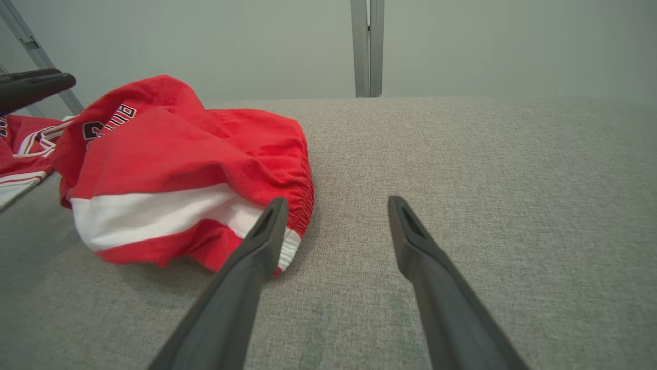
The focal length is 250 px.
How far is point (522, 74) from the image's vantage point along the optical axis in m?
0.543

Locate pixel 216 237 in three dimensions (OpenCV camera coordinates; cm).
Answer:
(-6.8, 3.2, 15.2)

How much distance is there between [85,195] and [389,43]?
578 mm

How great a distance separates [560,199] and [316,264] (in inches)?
7.09

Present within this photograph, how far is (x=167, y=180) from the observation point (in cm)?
13.7

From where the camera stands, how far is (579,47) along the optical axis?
1.587 feet

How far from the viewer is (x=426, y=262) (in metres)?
0.077

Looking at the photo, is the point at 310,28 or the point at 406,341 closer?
the point at 406,341

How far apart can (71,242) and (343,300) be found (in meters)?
0.220

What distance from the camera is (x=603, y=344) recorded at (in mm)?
114

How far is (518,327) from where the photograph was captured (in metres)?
0.124

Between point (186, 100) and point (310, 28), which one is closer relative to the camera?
point (186, 100)

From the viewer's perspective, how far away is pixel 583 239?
15.2 cm

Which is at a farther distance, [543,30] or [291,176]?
[543,30]

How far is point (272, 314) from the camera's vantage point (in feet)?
0.455

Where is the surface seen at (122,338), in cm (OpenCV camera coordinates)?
(-11.8, 8.9, 13.8)

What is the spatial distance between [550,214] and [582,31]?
1.816 feet
